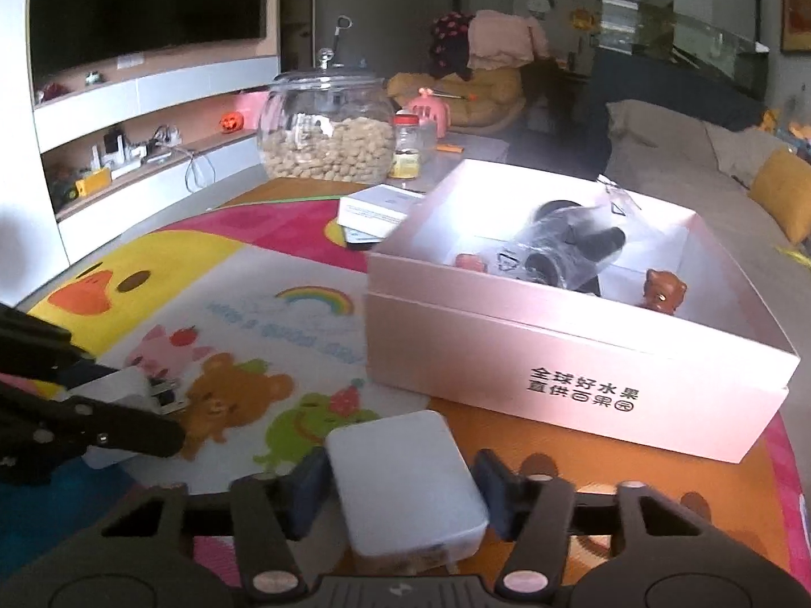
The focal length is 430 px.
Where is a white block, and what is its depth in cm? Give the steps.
Position in the image: (406, 480)
Endpoints: (341, 511), (473, 480)
Size in the image = √((473 − 341)² + (511 − 480)²) = 136 px
Physical size ≈ 3.9 cm
Distance = focal length × physical size / size in the image = 430 × 3.9 / 136 = 12.3 cm
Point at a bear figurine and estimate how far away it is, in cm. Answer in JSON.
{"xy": [663, 292], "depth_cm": 22.9}
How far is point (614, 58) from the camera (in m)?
1.52
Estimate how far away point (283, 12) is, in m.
2.14
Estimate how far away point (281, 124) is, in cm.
68.9
